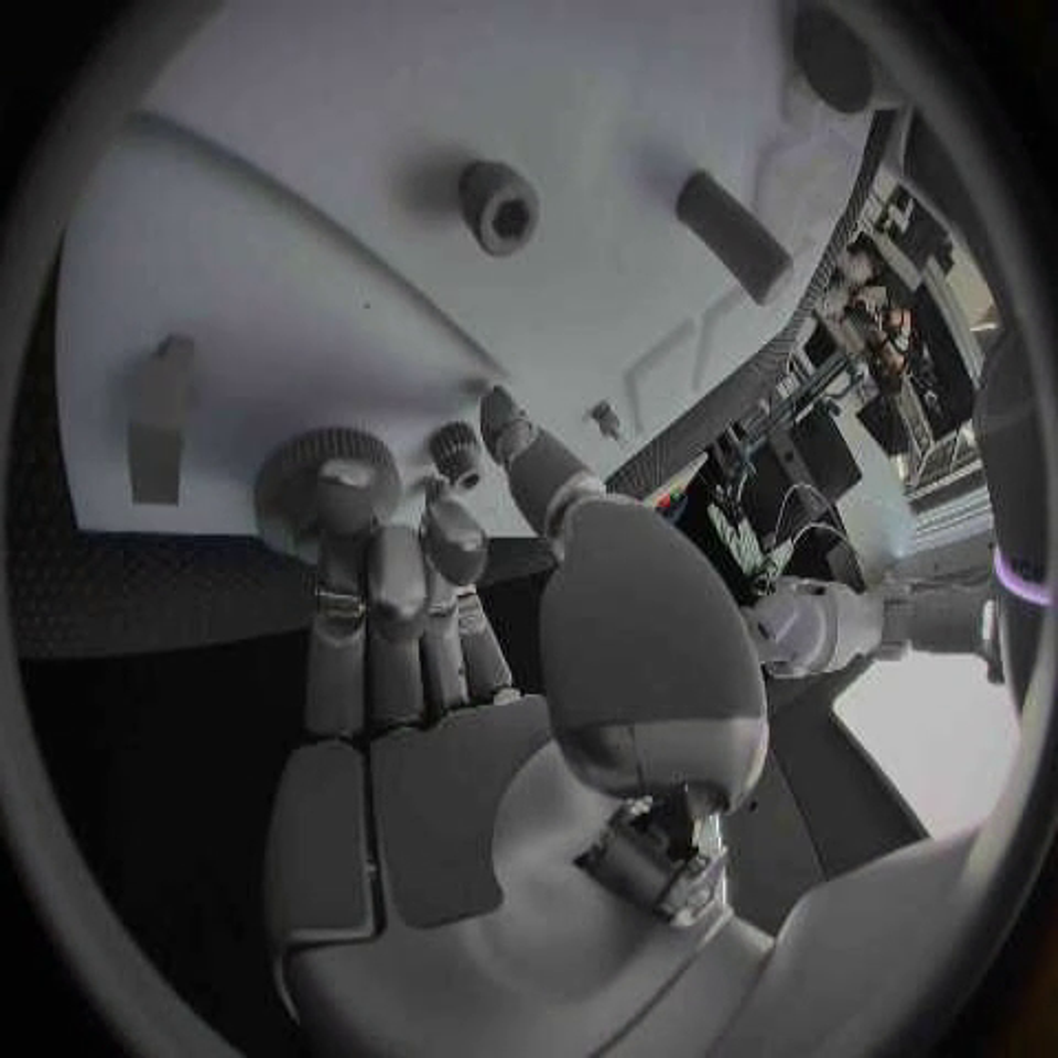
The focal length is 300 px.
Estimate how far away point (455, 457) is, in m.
0.119
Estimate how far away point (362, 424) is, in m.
0.095
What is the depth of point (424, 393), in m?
0.101
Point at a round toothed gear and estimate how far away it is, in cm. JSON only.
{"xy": [457, 450], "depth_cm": 12.0}
